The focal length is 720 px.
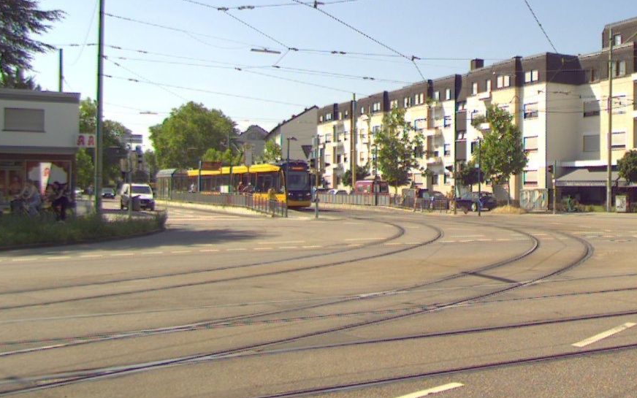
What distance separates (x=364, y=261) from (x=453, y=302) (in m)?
5.09

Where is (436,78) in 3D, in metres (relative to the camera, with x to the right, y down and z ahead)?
(12.23, -11.96, 72.94)

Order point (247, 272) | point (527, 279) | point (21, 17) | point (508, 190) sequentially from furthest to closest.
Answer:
point (508, 190), point (21, 17), point (247, 272), point (527, 279)

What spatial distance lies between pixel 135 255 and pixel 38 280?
146 inches

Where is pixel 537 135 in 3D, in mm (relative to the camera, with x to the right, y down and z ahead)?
(18366, -5084, 58252)

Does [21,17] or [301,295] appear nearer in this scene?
[301,295]

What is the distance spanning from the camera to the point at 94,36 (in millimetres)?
35393

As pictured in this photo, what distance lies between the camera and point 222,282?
1152 centimetres

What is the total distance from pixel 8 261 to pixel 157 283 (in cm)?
521

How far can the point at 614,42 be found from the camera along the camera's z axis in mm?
53913

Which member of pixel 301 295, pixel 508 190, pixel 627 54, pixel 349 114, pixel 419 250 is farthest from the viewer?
pixel 349 114

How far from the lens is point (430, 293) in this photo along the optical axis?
1020 centimetres

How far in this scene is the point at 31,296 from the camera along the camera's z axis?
10530 mm

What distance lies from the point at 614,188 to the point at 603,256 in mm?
34046

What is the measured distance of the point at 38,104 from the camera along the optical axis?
153ft

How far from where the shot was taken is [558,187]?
188 feet

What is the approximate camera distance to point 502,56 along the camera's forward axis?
203 ft

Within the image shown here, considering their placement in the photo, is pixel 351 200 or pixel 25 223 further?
pixel 351 200

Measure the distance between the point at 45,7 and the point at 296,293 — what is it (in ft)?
83.0

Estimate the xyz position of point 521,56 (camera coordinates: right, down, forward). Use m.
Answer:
(17.65, -11.91, 60.43)

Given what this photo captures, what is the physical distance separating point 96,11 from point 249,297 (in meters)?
28.5

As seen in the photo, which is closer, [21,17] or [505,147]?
[21,17]

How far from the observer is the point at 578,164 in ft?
184
